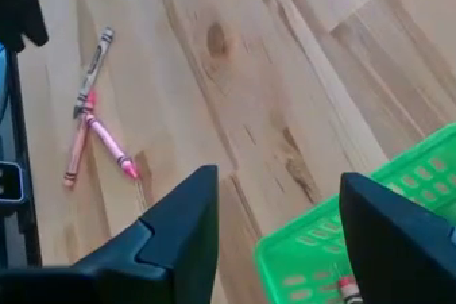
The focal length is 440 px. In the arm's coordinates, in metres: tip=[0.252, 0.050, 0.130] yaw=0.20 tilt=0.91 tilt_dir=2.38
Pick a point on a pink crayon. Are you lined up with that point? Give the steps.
Pink crayon: pixel (123, 158)
Going straight down, the gripper lands at: (442, 229)
Error right in the picture ≈ -0.237 m
Error up in the picture ≈ 0.068 m
Picture right, in the arm's axes = (cos(yaw), sin(yaw)) = (cos(0.20), sin(0.20)) = (0.980, 0.199)
Picture up, in the arm's axes = (-sin(yaw), cos(yaw)) = (-0.199, 0.980)
Move = error right · picture right + error up · picture up = -0.237 · (0.980, 0.199) + 0.068 · (-0.199, 0.980) = (-0.246, 0.019) m
Target = tip + move = (0.252, 0.050) + (-0.246, 0.019) = (0.006, 0.069) m
Distance to move = √((-0.246)² + 0.019²) = 0.247 m
Lined up (within 0.02 m)? 0.247 ≥ 0.02, so no
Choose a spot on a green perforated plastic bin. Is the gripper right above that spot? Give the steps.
Green perforated plastic bin: pixel (452, 174)
Going straight down, the gripper lands at: (442, 229)
Error right in the picture ≈ 0.014 m
Error up in the picture ≈ 0.022 m
Picture right, in the arm's axes = (cos(yaw), sin(yaw)) = (cos(0.20), sin(0.20)) = (0.980, 0.199)
Picture up, in the arm's axes = (-sin(yaw), cos(yaw)) = (-0.199, 0.980)
Move = error right · picture right + error up · picture up = 0.014 · (0.980, 0.199) + 0.022 · (-0.199, 0.980) = (0.009, 0.024) m
Target = tip + move = (0.252, 0.050) + (0.009, 0.024) = (0.261, 0.074) m
Distance to move = √(0.009² + 0.024²) = 0.026 m
Lined up (within 0.02 m)? 0.026 ≥ 0.02, so no
